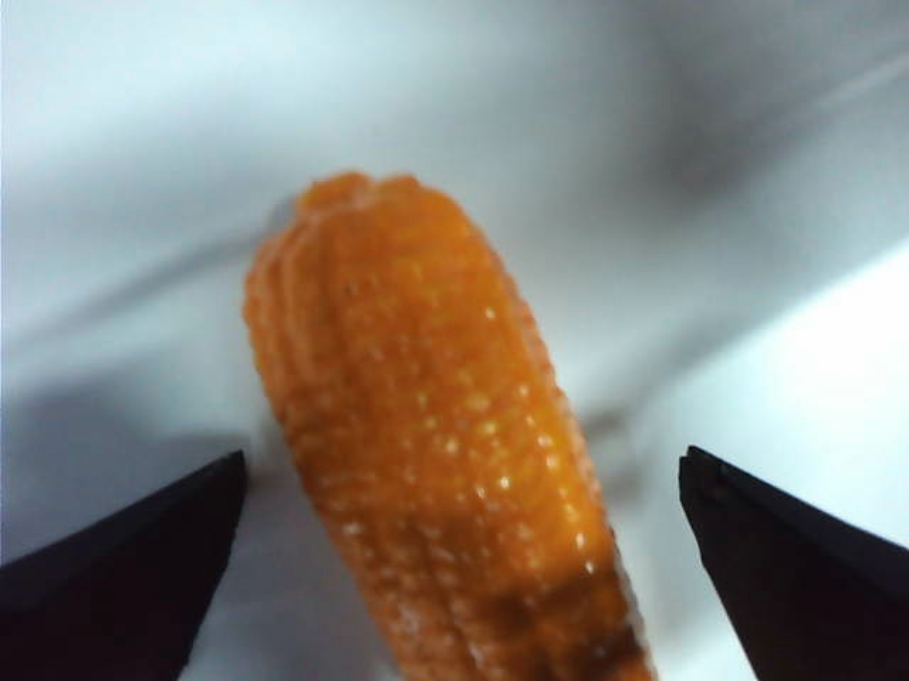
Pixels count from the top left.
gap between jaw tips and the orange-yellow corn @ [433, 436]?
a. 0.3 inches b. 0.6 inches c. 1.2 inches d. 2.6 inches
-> c.
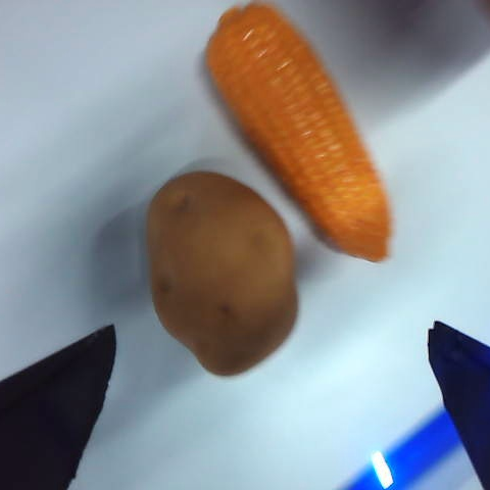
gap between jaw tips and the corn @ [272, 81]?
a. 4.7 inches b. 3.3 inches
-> a.
